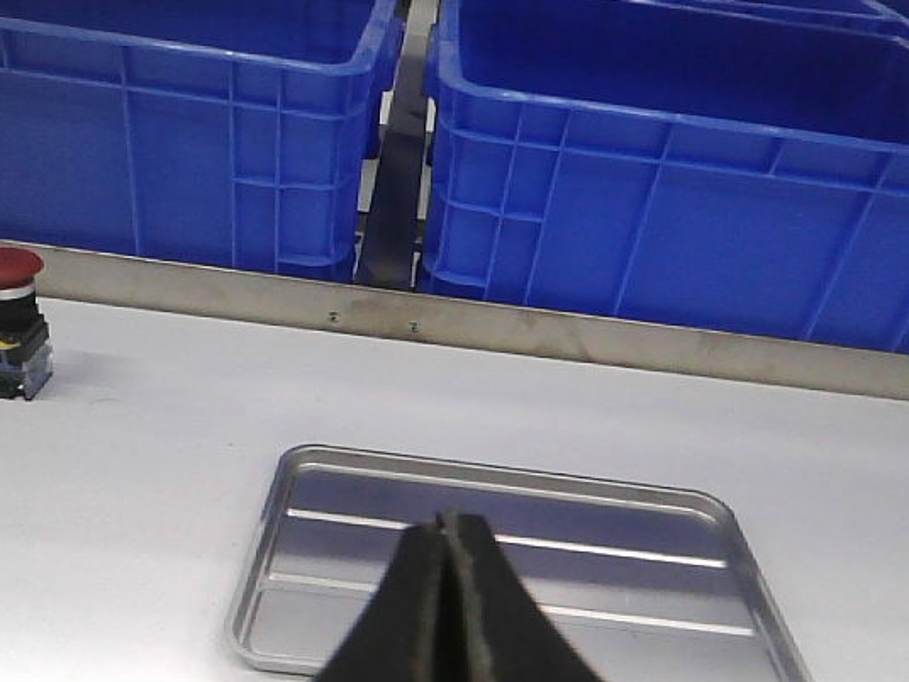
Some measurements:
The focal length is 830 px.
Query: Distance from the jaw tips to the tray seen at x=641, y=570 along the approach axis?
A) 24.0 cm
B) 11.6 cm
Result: A)
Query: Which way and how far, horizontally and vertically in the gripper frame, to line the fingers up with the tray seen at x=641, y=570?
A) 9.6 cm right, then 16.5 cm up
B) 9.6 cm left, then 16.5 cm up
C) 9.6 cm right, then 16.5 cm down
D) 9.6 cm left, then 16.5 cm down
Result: C)
